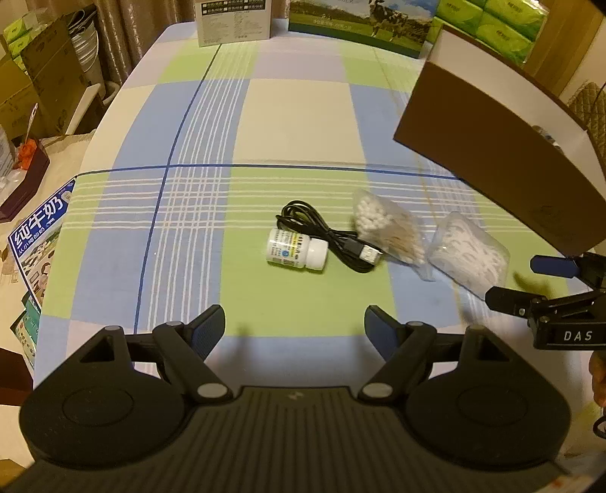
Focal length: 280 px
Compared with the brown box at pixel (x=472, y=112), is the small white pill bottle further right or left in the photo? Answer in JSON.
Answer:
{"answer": "left"}
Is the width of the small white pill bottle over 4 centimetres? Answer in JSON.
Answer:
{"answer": false}
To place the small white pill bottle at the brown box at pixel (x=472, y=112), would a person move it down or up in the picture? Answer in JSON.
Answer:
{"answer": "up"}
